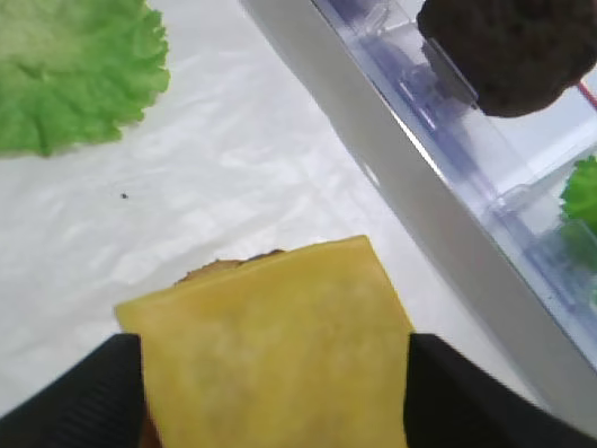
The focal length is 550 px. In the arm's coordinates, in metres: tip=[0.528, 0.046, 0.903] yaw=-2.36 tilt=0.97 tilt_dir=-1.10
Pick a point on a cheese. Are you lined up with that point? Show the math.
Cheese: pixel (276, 356)
Going straight down, the gripper lands at: (241, 397)
Error right in the picture ≈ 0.011 m
Error up in the picture ≈ 0.012 m
Picture right, in the arm's axes = (cos(yaw), sin(yaw)) = (cos(-2.36), sin(-2.36)) = (-0.710, -0.704)
Picture up, in the arm's axes = (-sin(yaw), cos(yaw)) = (0.704, -0.710)
Move = error right × picture right + error up × picture up = 0.011 × (-0.710, -0.704) + 0.012 × (0.704, -0.710) = (0.001, -0.016) m
New position = tip + move = (0.528, 0.046) + (0.001, -0.016) = (0.529, 0.030) m
Length of the move = √(0.001² + (-0.016)²) = 0.016 m
Lined up (within 0.02 m)? 0.016 < 0.02, so yes
